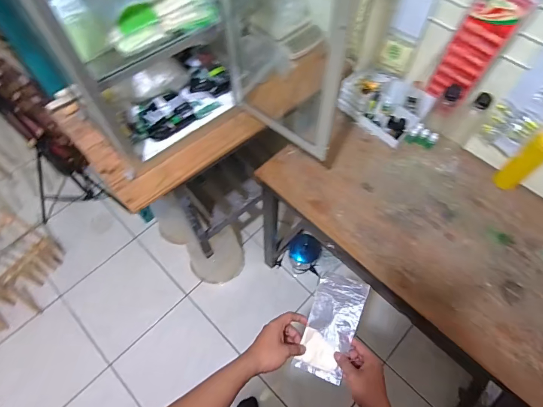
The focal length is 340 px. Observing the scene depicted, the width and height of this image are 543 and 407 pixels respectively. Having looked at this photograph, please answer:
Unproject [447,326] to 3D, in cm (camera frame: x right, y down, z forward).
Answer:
(40.7, 28.5, 78.7)

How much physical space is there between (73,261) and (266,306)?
901 mm

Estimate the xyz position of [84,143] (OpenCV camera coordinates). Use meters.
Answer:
(-0.488, -0.157, 0.887)

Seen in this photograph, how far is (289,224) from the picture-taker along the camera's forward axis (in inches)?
62.93

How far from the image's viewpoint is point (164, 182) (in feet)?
2.748

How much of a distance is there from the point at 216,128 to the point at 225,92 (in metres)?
0.102

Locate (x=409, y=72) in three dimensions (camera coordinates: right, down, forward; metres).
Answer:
(0.384, -0.366, 0.946)

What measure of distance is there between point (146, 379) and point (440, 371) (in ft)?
3.788

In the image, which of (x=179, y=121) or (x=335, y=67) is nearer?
(x=335, y=67)

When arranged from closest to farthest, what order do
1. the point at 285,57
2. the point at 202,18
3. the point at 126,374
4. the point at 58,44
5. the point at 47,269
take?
the point at 58,44 → the point at 202,18 → the point at 285,57 → the point at 126,374 → the point at 47,269

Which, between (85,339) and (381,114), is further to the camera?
(85,339)

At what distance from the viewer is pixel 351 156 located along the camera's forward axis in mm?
967

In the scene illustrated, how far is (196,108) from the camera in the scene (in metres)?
0.865

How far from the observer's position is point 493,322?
0.770 metres

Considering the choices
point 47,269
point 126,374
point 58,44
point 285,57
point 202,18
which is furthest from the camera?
point 47,269

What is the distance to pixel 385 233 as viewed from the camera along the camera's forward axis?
87.9 cm

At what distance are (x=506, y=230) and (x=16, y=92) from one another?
166.4 centimetres

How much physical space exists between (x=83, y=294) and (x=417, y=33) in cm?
159.7

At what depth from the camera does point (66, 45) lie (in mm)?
545

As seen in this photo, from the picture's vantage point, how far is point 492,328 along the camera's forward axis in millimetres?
764

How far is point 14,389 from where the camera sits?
1327 mm

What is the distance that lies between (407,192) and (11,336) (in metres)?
1.640

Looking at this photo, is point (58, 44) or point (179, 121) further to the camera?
point (179, 121)
